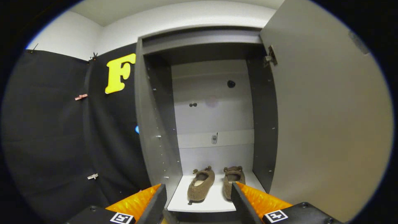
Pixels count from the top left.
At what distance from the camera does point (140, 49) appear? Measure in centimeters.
That's 34.2 centimeters.
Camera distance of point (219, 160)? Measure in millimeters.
About 588 millimeters.
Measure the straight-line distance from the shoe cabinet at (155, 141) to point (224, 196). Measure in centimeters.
It comes to 32.5 centimeters.
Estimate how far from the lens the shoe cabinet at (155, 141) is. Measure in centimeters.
That's 37.8 centimeters.
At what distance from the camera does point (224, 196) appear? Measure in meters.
It's 0.388 meters away.
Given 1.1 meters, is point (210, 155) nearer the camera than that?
yep
